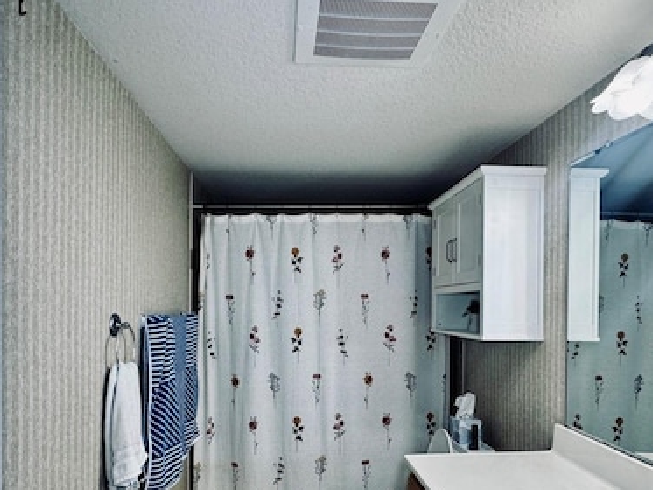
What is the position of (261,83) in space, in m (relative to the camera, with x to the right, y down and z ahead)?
(-0.22, -0.53, 1.69)

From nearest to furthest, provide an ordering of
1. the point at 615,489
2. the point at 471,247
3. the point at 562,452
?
the point at 615,489, the point at 562,452, the point at 471,247

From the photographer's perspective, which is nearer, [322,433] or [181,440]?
[181,440]

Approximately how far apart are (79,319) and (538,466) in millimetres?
1559

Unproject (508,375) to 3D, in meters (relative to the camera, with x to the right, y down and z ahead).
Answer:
(0.83, 0.61, 2.21)

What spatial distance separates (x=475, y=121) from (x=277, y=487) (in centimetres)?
214

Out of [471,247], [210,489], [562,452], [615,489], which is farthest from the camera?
[210,489]

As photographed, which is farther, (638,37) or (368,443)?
(368,443)

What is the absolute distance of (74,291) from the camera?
1299 millimetres

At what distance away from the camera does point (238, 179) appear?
115 inches

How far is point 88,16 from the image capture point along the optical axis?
1.31 metres

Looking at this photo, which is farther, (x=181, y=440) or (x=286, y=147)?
(x=286, y=147)

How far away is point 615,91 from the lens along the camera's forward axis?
1.39 m

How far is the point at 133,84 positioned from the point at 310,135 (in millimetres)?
769

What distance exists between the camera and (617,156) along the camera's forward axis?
1624 mm

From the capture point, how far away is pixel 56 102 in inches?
48.9

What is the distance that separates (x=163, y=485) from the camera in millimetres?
1772

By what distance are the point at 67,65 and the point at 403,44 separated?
0.90 metres

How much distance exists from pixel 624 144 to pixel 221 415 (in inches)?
88.8

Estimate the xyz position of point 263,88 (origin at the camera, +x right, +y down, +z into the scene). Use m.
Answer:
(-0.22, -0.52, 1.73)

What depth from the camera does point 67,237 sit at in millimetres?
1270

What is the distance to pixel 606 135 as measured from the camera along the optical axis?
1.66 m

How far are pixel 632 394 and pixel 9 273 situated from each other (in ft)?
5.66
